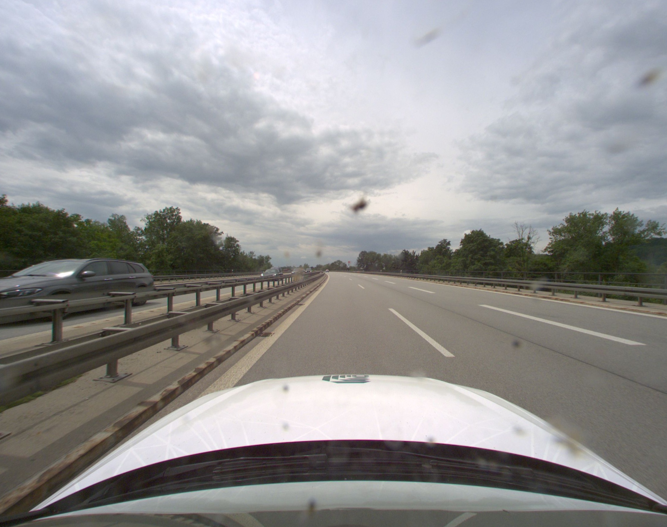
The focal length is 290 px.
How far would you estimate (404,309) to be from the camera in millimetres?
9969

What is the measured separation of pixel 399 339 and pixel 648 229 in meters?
75.7

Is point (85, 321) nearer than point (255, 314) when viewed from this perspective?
Yes

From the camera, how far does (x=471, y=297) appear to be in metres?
13.6

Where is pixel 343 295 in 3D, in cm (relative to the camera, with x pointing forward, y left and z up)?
(1630, -60, -181)

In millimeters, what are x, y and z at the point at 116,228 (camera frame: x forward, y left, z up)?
(59839, 44279, 6969)

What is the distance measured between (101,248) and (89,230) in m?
2.87

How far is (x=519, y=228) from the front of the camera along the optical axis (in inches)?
1727

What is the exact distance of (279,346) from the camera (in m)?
5.53

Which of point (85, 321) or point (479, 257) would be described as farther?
point (479, 257)

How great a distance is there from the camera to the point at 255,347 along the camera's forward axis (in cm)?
554

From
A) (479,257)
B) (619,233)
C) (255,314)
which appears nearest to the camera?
(255,314)

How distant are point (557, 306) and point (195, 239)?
6314 centimetres

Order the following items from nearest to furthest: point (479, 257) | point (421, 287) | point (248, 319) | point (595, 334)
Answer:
point (595, 334)
point (248, 319)
point (421, 287)
point (479, 257)

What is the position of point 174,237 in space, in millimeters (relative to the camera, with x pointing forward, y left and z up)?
(58829, 32169, 5244)

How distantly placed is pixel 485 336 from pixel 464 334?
43 cm

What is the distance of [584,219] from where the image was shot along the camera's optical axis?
56540mm

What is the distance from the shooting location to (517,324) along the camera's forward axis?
7074mm

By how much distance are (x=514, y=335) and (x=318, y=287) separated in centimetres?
1942

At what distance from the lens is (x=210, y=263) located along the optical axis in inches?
2449

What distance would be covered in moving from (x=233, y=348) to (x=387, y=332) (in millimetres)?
3257

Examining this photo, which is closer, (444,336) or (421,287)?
(444,336)

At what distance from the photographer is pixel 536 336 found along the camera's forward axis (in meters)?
5.76
